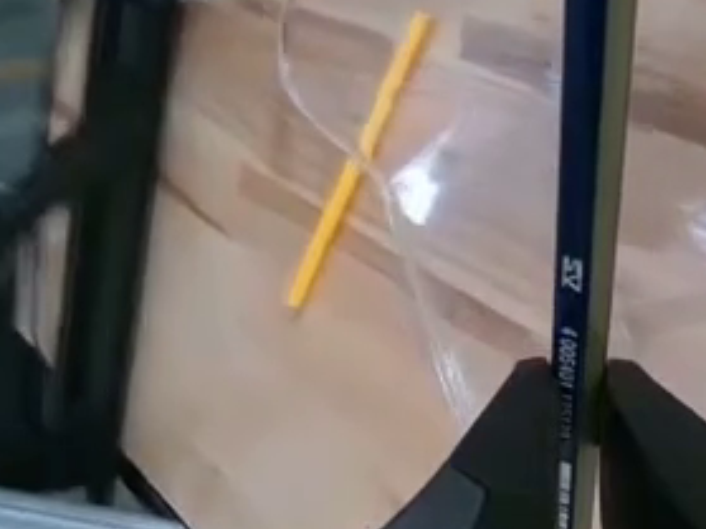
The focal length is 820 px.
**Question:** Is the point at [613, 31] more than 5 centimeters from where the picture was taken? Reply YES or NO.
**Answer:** YES

